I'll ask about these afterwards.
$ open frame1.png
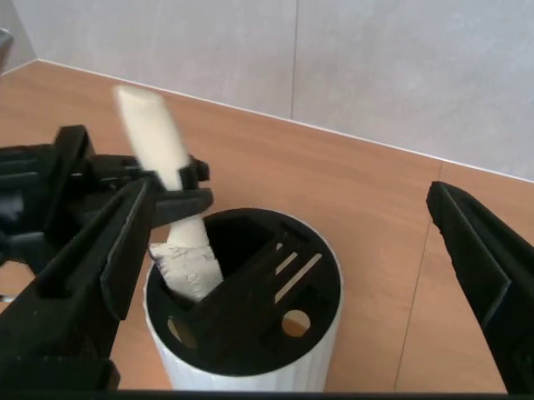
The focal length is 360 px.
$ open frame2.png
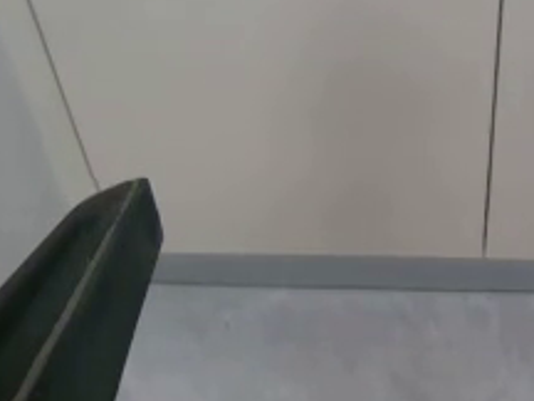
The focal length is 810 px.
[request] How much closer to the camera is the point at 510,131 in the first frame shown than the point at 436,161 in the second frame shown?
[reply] 0.210 metres
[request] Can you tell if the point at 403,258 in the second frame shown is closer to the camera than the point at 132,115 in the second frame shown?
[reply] No
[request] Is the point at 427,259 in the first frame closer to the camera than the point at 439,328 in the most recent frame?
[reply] Yes
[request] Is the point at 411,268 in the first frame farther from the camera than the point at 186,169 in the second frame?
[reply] No
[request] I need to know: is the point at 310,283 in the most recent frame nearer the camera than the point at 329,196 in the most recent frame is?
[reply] No
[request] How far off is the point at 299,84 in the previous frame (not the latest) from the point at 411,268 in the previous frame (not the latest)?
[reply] Around 0.417 metres
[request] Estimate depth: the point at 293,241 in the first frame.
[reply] Around 0.295 metres
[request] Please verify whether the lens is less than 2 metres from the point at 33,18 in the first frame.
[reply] Yes
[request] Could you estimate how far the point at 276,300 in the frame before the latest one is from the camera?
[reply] Around 0.262 metres
